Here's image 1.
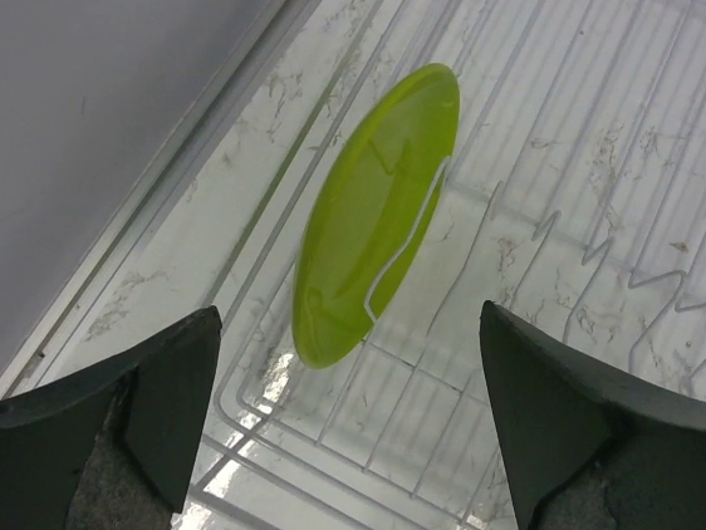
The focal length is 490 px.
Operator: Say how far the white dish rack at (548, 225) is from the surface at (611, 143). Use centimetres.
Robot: 7.3 centimeters.
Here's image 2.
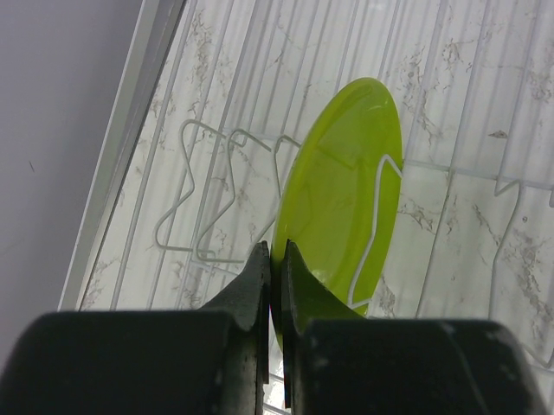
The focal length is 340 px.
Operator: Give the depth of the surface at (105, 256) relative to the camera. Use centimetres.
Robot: 31.4 centimeters.
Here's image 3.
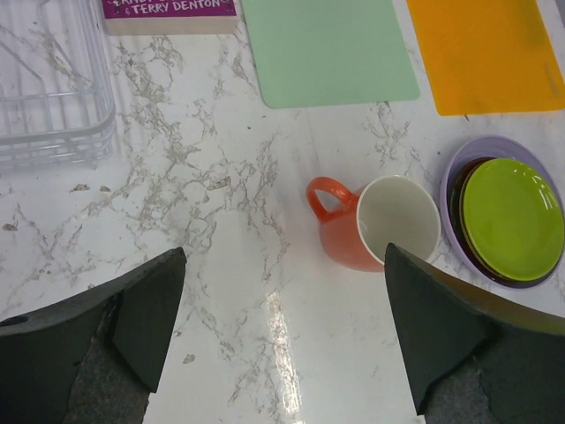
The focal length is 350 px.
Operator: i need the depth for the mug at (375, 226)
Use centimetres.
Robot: 37.0 centimeters.
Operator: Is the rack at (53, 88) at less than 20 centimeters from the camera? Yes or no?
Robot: No.
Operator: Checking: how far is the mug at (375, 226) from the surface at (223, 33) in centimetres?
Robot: 27.4 centimeters.
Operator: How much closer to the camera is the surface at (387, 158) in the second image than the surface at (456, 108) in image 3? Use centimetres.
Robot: 26.8 centimeters.
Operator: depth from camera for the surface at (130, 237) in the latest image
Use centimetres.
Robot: 31.7 centimeters.
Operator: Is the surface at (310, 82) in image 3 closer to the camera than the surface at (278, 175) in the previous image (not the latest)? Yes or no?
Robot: No.
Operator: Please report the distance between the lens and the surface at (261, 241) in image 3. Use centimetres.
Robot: 35.4 centimeters.
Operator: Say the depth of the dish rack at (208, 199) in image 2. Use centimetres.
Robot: 29.4 centimeters.
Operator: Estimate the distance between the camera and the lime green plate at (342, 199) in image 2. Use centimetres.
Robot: 18.4 centimeters.
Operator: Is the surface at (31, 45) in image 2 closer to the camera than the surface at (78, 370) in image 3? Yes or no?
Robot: No.
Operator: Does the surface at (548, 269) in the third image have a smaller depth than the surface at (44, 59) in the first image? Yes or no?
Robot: No.
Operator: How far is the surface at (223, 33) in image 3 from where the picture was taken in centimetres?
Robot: 38.7 centimeters.
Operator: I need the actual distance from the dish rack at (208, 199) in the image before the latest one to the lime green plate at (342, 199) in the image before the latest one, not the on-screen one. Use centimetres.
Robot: 14.6 centimeters.
